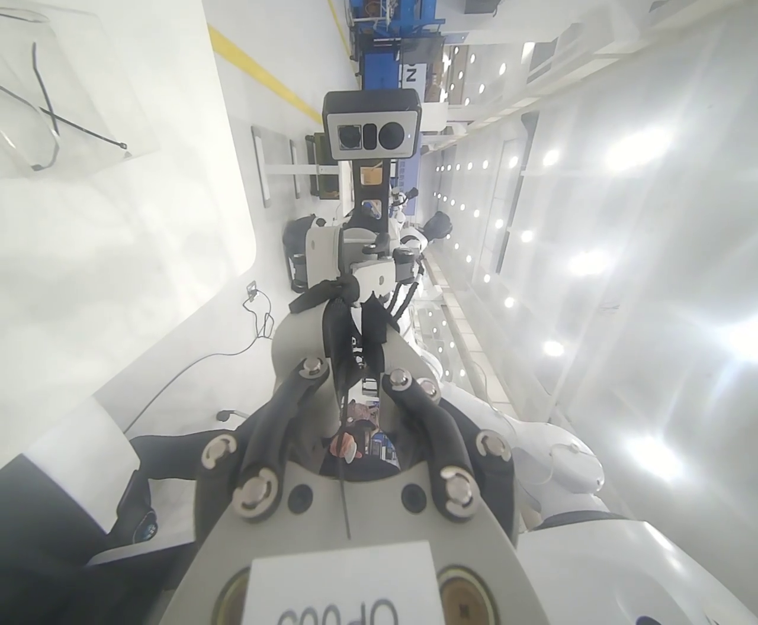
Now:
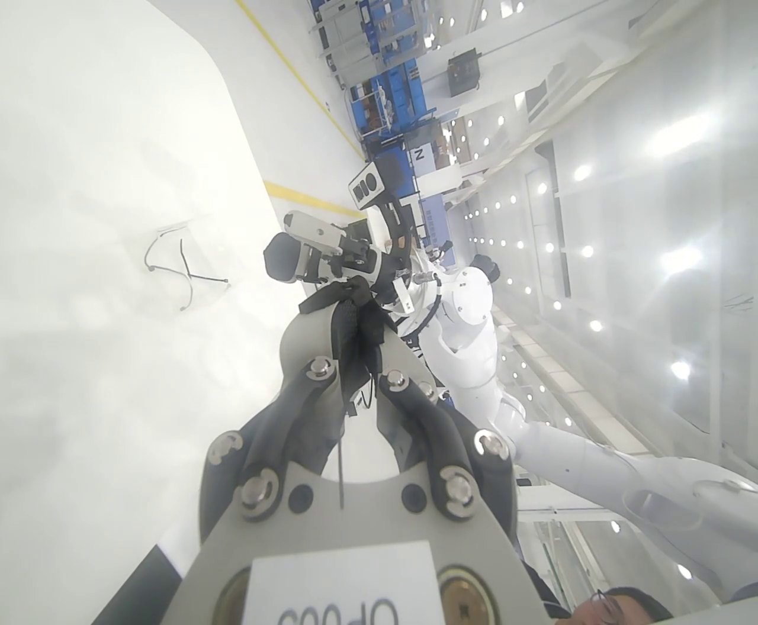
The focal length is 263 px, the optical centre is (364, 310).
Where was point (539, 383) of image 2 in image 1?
[451, 339]
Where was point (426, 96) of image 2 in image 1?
[438, 1]
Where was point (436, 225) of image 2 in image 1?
[407, 167]
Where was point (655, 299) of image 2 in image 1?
[559, 291]
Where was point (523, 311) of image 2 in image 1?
[458, 276]
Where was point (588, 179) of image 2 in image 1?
[553, 166]
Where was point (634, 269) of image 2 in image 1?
[554, 262]
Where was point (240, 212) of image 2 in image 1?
[158, 44]
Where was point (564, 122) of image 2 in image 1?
[556, 95]
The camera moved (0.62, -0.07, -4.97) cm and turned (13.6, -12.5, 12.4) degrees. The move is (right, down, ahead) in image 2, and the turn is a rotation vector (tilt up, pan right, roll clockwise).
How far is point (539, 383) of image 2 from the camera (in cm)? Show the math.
Same point in image 1: (451, 339)
Lens distortion: small
With the camera's turn undone = (451, 339) rotated by (-13.6, 12.5, -12.4) degrees = (540, 382)
Parallax in x = 540 - 539 = 1 px, too small to triangulate
Depth by eye ≈ 555.8 cm
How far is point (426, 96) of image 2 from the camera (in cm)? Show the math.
Same point in image 1: (438, 1)
Lens distortion: small
With the camera's turn undone = (438, 1) rotated by (-13.6, 12.5, -12.4) degrees = (427, 96)
Parallax in x = 427 - 426 = 1 px, too small to triangulate
Depth by eye ≈ 466.1 cm
